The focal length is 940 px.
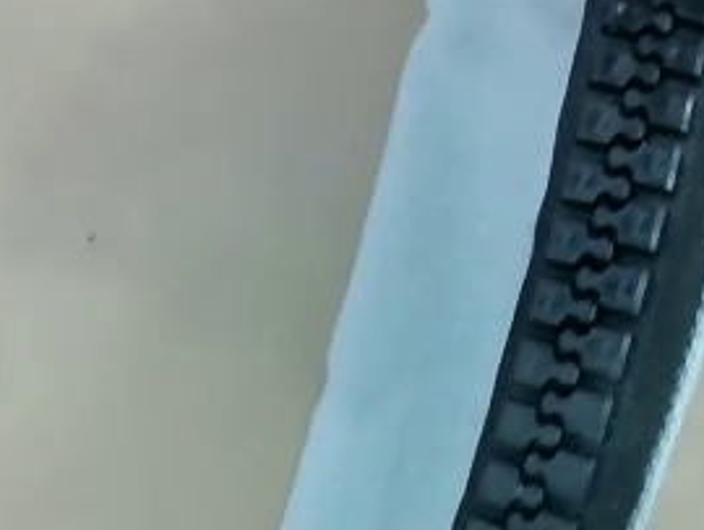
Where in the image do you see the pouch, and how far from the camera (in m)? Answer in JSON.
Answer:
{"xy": [387, 434], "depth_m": 0.194}

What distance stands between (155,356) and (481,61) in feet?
0.321

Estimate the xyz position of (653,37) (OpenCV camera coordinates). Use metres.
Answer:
(0.040, -0.031, 0.121)

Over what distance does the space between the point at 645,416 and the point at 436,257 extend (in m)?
0.082

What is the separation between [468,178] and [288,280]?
0.048m

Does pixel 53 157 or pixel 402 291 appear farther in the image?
pixel 53 157

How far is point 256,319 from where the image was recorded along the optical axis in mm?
212

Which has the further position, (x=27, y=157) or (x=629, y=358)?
(x=27, y=157)

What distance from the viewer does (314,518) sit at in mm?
205

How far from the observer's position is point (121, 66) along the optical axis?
0.214 metres

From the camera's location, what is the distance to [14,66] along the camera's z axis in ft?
0.709

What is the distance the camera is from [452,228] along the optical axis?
0.624 feet

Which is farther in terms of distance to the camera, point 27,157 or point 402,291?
point 27,157

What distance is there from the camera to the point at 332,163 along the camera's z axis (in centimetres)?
21.0

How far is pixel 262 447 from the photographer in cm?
21.3

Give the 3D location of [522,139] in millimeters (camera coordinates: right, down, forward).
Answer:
(33, -25, 185)

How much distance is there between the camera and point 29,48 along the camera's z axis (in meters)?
0.216

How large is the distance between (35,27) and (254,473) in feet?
0.389
